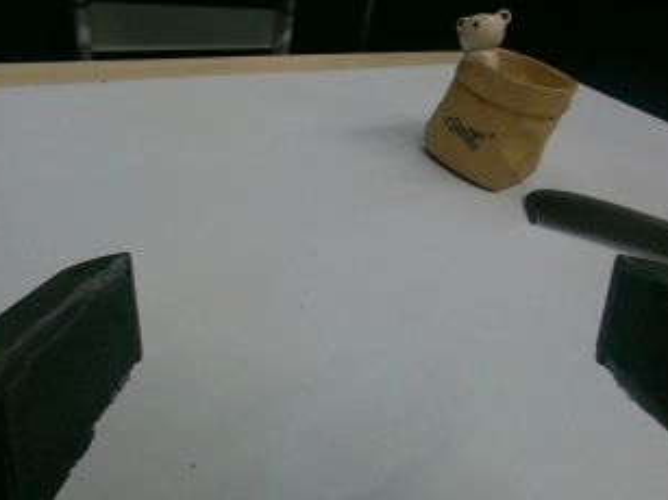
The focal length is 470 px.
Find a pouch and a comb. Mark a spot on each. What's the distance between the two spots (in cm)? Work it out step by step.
Pouch: pixel (499, 118), depth ≈ 30.4 cm
Comb: pixel (616, 227), depth ≈ 32.3 cm
Gap across the image ≈ 11.2 cm
Depth gap = 32.3 − 30.4 = 1.9 cm
Straight-line distance = √(gap across the image² + depth gap²) = √(11.2² + 1.9²) = 11.4 cm
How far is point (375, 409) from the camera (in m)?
0.179
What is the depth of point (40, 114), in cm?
29.4
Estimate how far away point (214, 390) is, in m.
0.171
